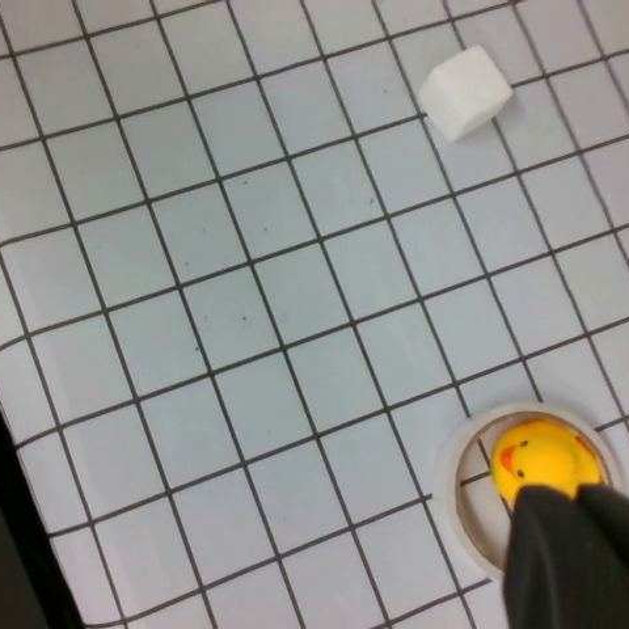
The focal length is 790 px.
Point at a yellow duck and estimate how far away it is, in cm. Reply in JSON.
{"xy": [537, 456], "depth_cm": 37.7}
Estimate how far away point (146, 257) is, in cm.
41.4
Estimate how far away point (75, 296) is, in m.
0.406
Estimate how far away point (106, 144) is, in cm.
42.3
